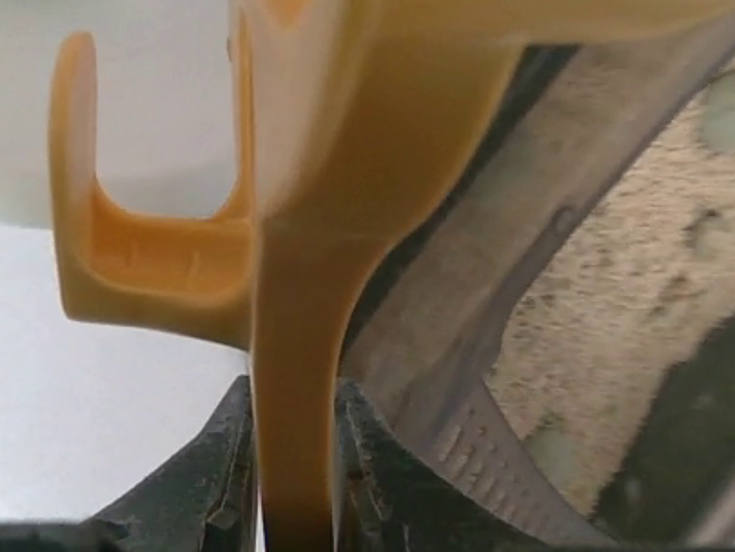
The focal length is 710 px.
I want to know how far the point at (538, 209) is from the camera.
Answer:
18.0 centimetres
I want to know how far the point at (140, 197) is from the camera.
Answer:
19.5 centimetres
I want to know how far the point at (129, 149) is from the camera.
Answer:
18.9 centimetres
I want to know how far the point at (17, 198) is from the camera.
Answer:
17.7 centimetres
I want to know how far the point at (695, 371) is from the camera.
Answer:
38.3 centimetres
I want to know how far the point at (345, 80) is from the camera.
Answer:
6.2 centimetres
